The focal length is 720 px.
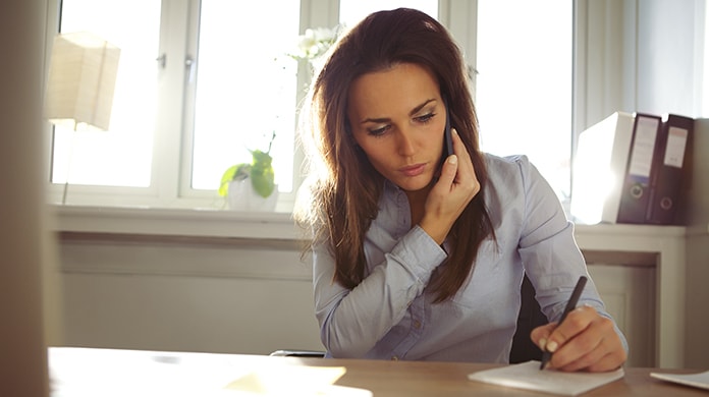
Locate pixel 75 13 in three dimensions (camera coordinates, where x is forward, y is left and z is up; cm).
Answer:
(251, 97, 64)

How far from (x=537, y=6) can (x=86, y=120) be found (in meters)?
1.54

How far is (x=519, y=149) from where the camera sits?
2.49m

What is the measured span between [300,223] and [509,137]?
1.19 metres

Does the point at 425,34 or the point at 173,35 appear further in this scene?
the point at 173,35

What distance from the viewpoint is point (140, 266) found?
226 centimetres

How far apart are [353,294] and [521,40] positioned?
1.57m

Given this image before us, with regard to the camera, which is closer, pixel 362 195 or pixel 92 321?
pixel 362 195

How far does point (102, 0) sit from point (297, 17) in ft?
2.23

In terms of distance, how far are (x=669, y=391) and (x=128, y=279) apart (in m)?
1.83

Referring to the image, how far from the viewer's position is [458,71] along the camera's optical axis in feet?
4.46

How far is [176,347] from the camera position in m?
2.26

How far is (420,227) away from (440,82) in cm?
29

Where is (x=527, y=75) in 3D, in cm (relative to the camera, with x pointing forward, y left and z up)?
(250, -60, 43)

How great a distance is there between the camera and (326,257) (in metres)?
1.36

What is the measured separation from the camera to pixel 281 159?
246cm

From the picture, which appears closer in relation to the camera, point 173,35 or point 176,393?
point 176,393

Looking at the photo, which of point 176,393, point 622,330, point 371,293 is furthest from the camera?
point 622,330

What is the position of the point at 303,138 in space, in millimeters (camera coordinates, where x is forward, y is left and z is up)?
(1564, 111, 129)

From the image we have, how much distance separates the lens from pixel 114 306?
2.27 metres

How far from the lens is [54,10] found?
246cm

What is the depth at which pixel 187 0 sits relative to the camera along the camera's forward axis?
2.45 metres

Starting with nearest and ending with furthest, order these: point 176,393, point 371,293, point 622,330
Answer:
point 176,393 → point 371,293 → point 622,330
